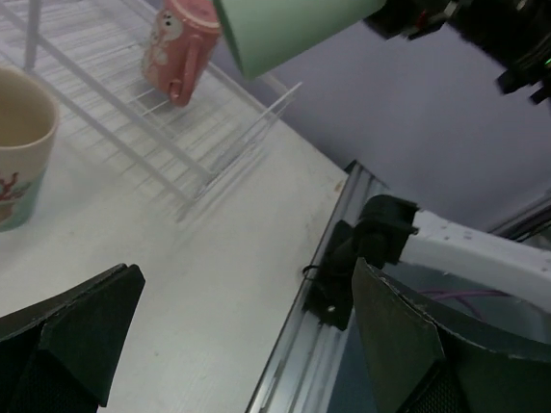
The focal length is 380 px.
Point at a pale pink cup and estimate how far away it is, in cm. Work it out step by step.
Location: (185, 34)
Edges: (151, 33), (209, 56)
Size in pixels = sqrt((209 - 151)^2 + (56 - 33)^2) = 62 px
Actual size ≈ 7.9 cm
Depth = focal length * actual size / size in pixels = 380 * 7.9 / 62 = 48.4 cm
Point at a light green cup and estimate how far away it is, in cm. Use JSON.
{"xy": [269, 27], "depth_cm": 29.1}
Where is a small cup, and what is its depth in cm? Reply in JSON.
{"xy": [1, 114], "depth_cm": 33.4}
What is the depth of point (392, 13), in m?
0.330
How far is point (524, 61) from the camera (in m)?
0.321
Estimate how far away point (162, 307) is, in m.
0.422
